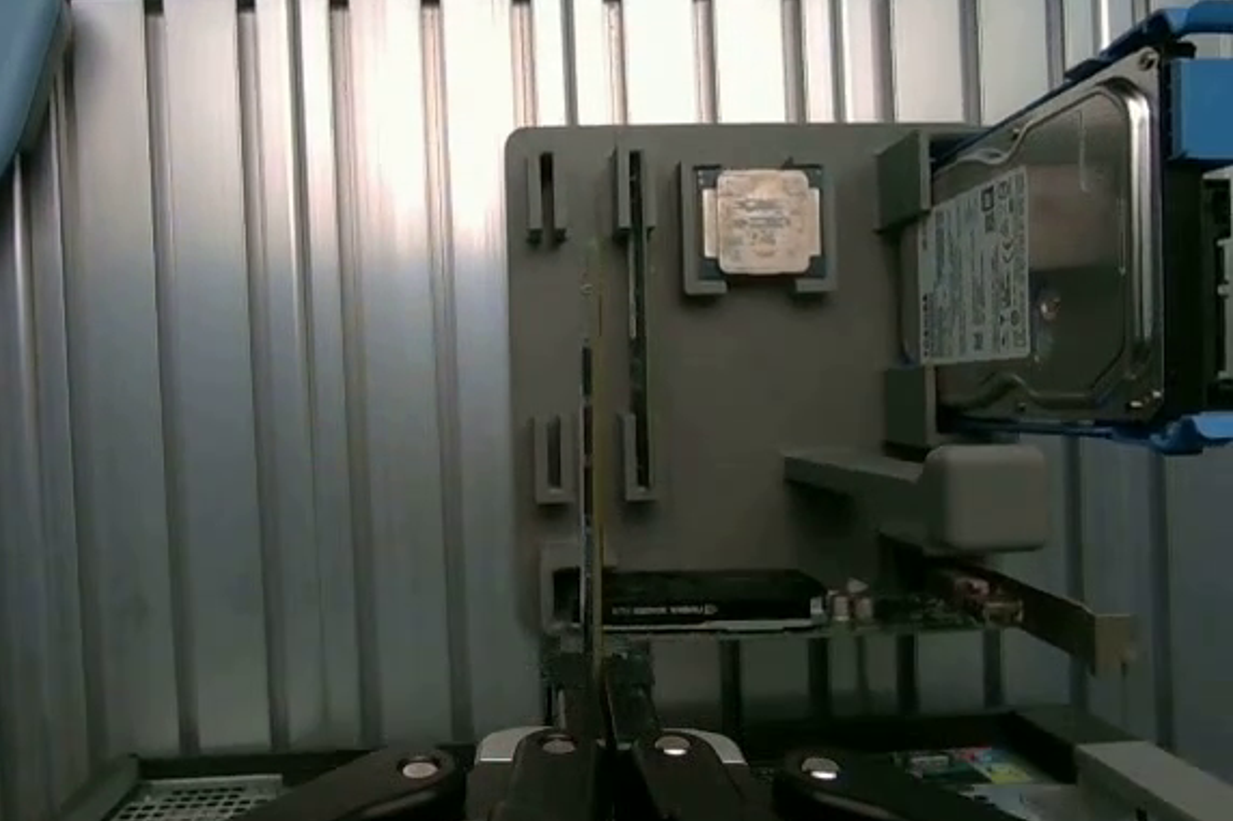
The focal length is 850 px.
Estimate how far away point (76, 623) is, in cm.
36.5
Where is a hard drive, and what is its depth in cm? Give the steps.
Position in the image: (1063, 255)
Endpoints: (1063, 90), (1066, 426)
Size in the image = √((1066 − 1063)² + (426 − 90)²) = 336 px
Actual size ≈ 10.3 cm
Depth = focal length × actual size / size in the image = 850 × 10.3 / 336 = 26.1 cm
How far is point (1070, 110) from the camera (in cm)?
24.8
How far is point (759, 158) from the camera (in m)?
0.365
